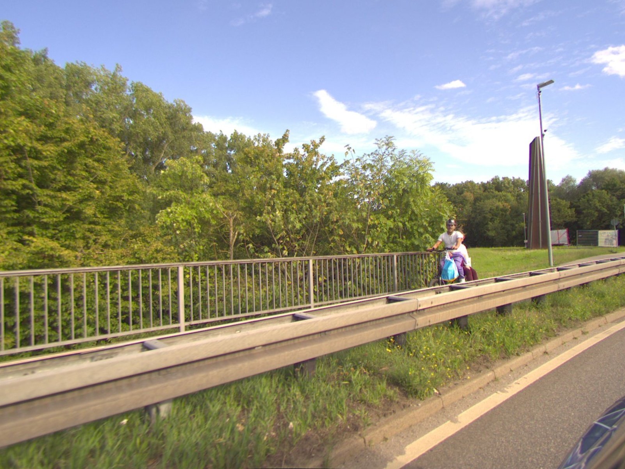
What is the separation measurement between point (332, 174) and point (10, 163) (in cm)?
916

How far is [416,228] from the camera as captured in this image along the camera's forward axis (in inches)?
390

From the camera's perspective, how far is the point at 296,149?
500 inches

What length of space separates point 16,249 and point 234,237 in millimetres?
7377

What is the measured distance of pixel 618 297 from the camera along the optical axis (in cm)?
744

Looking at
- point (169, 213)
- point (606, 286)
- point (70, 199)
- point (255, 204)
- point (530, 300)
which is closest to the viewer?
point (530, 300)

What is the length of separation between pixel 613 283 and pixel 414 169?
451cm

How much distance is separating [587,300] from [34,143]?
11.7m

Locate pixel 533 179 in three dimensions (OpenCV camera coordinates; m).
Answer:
(25.29, -6.06, 45.54)

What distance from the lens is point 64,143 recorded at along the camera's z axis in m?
8.62

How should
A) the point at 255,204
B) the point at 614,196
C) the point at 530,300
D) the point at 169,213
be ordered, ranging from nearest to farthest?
the point at 530,300
the point at 169,213
the point at 255,204
the point at 614,196

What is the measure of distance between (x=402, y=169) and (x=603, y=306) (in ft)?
15.0

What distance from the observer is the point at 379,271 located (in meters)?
9.33

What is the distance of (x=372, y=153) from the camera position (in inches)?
384

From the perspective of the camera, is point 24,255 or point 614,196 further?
point 614,196

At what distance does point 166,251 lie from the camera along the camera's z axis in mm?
11186

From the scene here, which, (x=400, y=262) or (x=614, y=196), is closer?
(x=400, y=262)

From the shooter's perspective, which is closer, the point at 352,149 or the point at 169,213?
the point at 352,149

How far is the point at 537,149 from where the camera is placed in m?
43.8

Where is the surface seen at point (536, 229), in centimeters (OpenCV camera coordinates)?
(2466, -57, 4392)

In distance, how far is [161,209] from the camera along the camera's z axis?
12134 mm

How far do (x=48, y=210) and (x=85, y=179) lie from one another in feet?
5.79

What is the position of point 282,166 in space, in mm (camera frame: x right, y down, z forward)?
(-1066, -2306, 13688)
